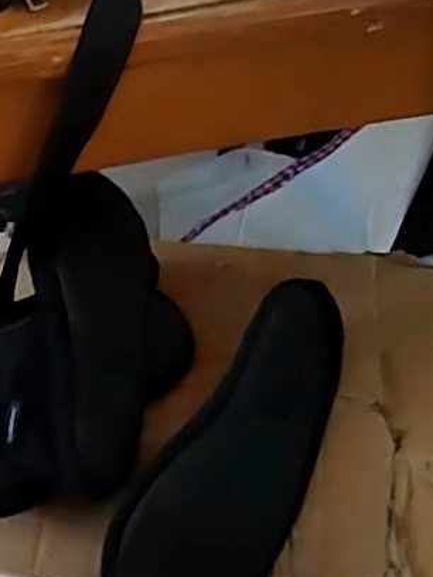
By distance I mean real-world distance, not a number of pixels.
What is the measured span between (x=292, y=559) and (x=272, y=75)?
0.316 meters

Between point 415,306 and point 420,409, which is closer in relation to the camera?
point 420,409

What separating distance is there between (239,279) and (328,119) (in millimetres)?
193

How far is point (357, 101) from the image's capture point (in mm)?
521

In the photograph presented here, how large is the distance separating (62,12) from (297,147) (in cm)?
65.5

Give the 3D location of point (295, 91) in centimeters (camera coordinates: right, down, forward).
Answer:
(5.1, -12.8, 50.7)

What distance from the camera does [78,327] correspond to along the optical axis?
1.761 ft

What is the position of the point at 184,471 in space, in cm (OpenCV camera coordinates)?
(-2.1, 11.6, 52.3)

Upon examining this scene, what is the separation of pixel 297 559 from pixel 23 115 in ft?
1.115

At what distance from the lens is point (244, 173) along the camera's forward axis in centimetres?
111.8

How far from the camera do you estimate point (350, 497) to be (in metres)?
0.555

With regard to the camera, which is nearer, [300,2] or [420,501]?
[300,2]

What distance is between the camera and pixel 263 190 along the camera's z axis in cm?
102.2

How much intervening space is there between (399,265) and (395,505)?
0.224 meters

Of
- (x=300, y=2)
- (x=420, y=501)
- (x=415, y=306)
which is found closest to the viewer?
(x=300, y=2)

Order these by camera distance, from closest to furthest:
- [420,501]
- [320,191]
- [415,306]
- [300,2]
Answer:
1. [300,2]
2. [420,501]
3. [415,306]
4. [320,191]

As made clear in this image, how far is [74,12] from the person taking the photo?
449 millimetres

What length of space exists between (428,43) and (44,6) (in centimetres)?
23.6

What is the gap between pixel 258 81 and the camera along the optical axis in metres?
0.492

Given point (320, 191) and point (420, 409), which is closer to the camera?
point (420, 409)

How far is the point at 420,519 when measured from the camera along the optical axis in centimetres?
54.3

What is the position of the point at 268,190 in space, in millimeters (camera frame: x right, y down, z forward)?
(66, -128, 1022)

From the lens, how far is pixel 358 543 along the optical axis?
0.545 meters
